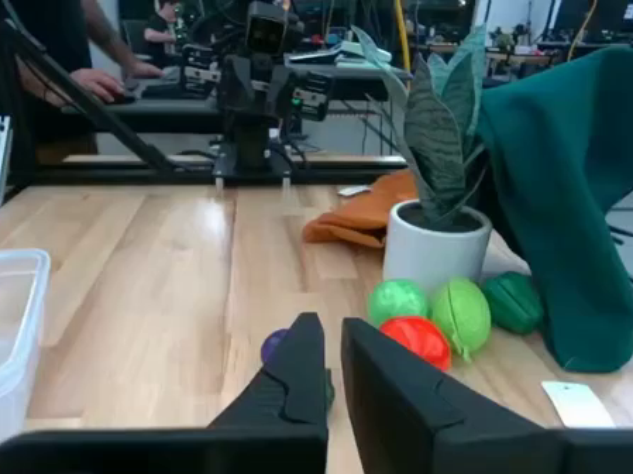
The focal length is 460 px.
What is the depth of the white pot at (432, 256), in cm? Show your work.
True size ≈ 8.9 cm
Edge pixels: (387, 242), (483, 255)
Apparent size = √((483 − 387)² + (255 − 242)²) = 97 px
Depth = focal length × true size / apparent size = 460 × 8.9 / 97 = 42.2 cm
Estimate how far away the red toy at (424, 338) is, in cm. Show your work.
True size ≈ 4.7 cm
Edge pixels: (393, 318), (451, 356)
Apparent size = √((451 − 393)² + (356 − 318)²) = 69 px
Depth = focal length × true size / apparent size = 460 × 4.7 / 69 = 31.3 cm
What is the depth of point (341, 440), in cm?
3.4
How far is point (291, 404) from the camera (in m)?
0.064
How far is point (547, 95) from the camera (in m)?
0.355
